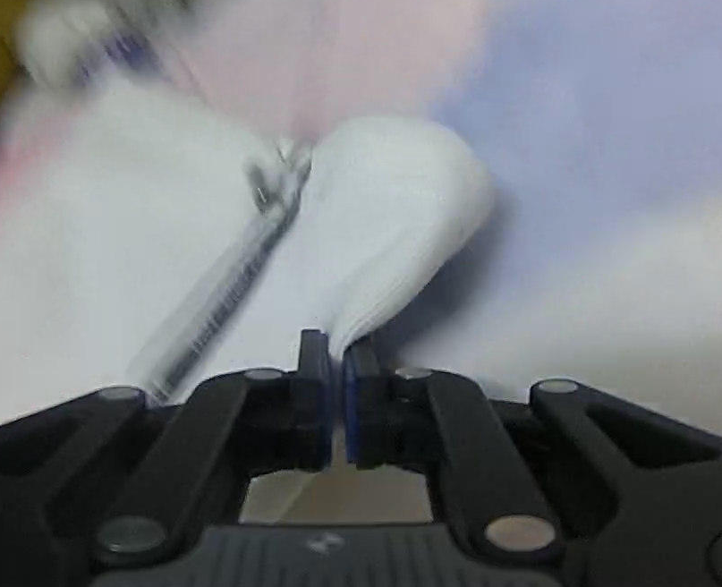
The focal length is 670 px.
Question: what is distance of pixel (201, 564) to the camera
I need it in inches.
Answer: 2.3

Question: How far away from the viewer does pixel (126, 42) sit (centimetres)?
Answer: 78.7

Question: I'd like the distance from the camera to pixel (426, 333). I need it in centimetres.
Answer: 16.5

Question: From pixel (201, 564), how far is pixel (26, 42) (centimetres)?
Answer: 93.6

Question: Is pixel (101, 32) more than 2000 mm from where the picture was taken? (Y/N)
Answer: N

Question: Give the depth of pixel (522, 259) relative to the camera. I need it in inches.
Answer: 6.5

